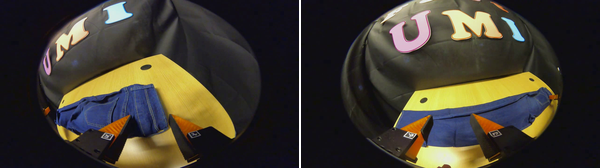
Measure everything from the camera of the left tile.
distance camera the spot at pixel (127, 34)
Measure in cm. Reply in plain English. Roughly 34.1 centimetres from the viewpoint.
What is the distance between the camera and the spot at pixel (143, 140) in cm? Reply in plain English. About 12.1 centimetres.
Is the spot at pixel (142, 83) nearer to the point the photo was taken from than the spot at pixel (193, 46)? yes
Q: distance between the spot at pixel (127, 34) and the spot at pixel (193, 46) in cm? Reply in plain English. 49.2 centimetres or so.
